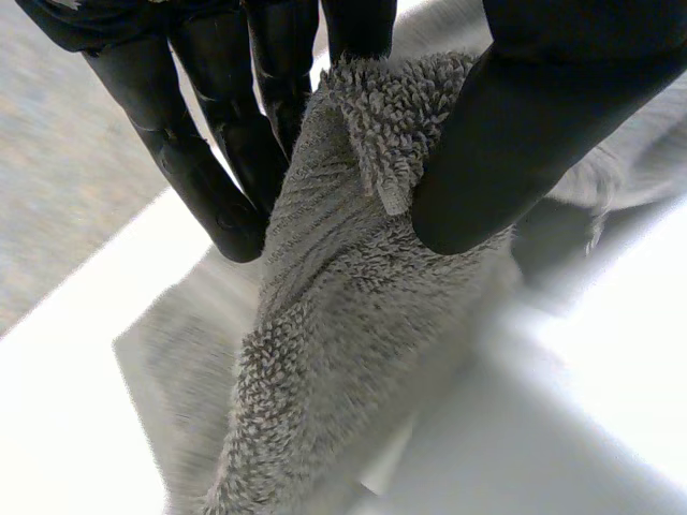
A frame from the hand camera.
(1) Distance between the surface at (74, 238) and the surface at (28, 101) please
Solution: ~0.174m
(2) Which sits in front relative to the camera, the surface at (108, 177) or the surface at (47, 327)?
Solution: Looks like the surface at (47, 327).
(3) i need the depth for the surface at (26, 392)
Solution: Approximately 0.383m.
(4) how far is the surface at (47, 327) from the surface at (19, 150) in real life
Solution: Around 0.216m, point to point.
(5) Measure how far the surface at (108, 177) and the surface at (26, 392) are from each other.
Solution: ~0.296m
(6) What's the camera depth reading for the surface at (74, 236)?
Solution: Estimated at 0.564m.
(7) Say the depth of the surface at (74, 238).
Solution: The camera is 0.565m from the surface at (74, 238).
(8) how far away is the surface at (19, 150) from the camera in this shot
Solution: Around 0.501m.
